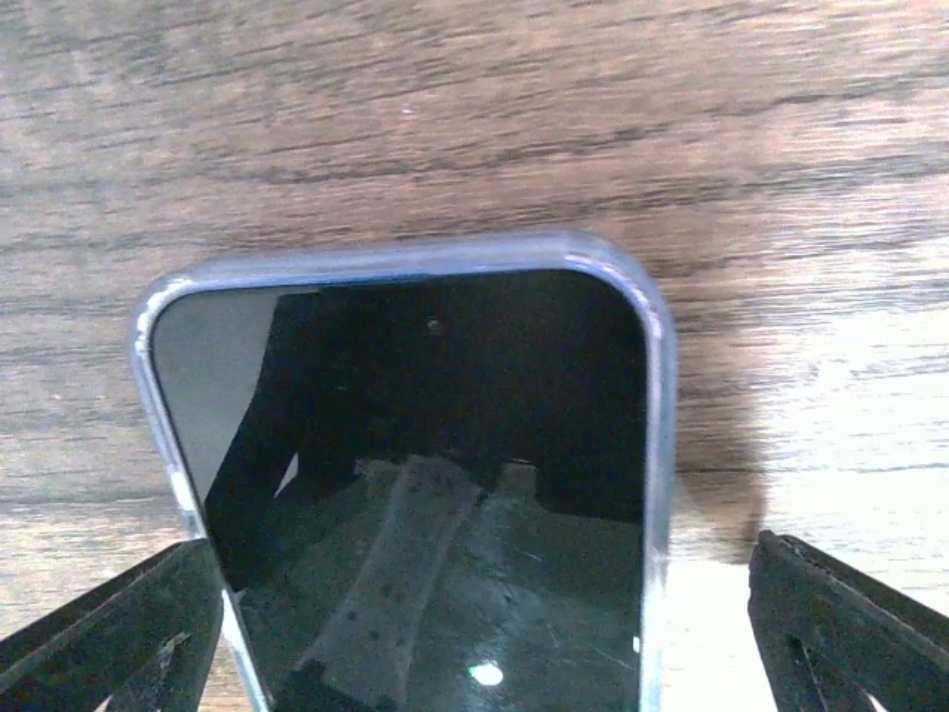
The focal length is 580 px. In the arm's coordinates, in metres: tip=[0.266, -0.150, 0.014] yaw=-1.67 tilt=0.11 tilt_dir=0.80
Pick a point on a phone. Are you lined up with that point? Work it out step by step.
Phone: pixel (415, 445)
Where the gripper would land: (484, 572)
Offset right in the image ≈ -0.009 m
Offset up in the image ≈ 0.026 m
Image right, in the arm's axes = (cos(yaw), sin(yaw)) = (cos(-1.67), sin(-1.67)) = (-0.099, -0.995)
Image up, in the arm's axes = (-sin(yaw), cos(yaw)) = (0.995, -0.099)
Move = offset right × image right + offset up × image up = -0.009 × (-0.099, -0.995) + 0.026 × (0.995, -0.099) = (0.027, 0.006) m
New position = tip + move = (0.266, -0.150) + (0.027, 0.006) = (0.293, -0.144) m
Distance to move = √(0.027² + 0.006²) = 0.028 m
Lined up (within 0.02 m)? 0.028 ≥ 0.02, so no
